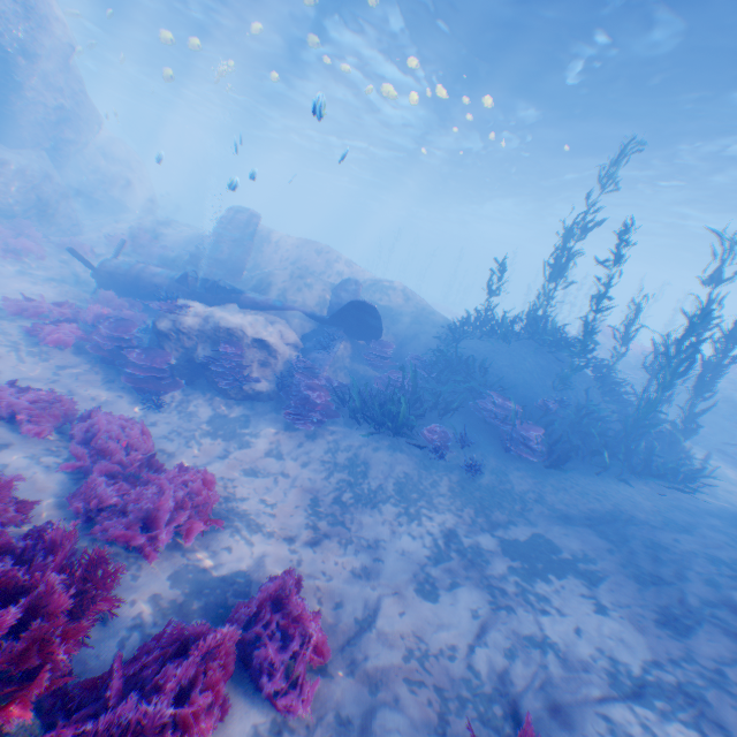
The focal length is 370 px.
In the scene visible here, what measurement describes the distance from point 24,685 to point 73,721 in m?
0.66

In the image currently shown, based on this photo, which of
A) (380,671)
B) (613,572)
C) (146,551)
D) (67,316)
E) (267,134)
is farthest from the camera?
(267,134)

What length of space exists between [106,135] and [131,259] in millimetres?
14869

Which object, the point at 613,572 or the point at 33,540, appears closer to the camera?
the point at 33,540

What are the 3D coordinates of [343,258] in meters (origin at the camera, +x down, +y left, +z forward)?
(-5.69, 1.28, 19.08)

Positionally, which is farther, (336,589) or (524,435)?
(524,435)

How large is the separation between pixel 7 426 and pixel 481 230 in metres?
68.6

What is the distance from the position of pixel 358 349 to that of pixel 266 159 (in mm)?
56034

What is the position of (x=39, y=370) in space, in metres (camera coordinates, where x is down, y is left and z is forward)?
(0.04, 7.88, 8.83)

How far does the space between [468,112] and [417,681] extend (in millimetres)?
25963

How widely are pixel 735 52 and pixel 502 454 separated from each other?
1519cm

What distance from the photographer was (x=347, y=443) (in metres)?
9.65

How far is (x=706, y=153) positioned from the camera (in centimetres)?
1847

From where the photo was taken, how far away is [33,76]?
15.3m

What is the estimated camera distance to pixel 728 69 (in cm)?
1273

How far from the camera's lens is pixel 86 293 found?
45.6 feet

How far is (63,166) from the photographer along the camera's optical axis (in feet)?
67.2

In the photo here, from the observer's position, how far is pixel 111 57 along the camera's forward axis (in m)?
30.5

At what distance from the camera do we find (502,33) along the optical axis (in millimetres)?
14242

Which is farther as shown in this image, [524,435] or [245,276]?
[245,276]

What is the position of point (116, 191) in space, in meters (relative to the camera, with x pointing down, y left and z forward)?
(-12.19, 17.35, 25.41)

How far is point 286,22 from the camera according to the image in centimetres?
1783

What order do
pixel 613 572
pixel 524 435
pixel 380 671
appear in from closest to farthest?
pixel 380 671 < pixel 613 572 < pixel 524 435
